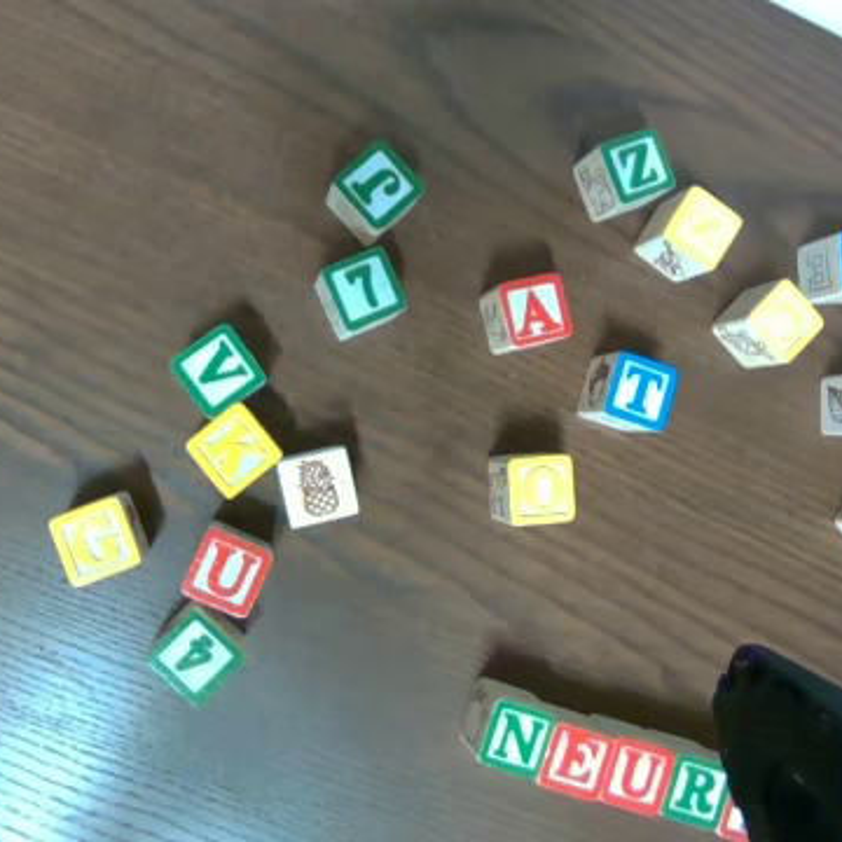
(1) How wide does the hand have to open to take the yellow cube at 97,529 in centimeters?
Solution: 3.4 centimeters
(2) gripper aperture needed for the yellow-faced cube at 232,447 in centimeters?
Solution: 2.9 centimeters
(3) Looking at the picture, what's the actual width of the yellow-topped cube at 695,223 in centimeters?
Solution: 3.6 centimeters
